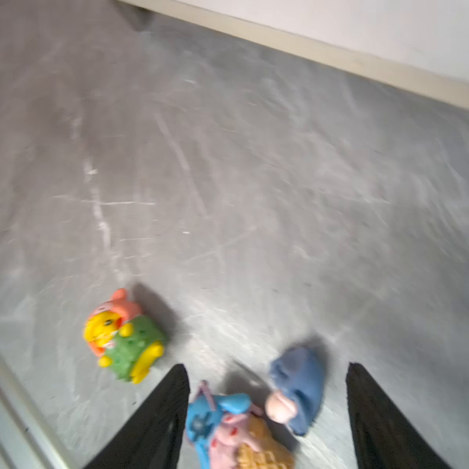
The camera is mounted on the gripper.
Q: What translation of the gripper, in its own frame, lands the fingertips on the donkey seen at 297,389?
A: 2 cm to the right, then 6 cm down, then 4 cm forward
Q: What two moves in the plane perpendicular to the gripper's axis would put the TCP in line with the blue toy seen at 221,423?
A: 3 cm to the left, then 9 cm down
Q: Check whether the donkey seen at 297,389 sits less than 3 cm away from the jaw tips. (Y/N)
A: N
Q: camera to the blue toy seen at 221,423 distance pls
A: 17 cm
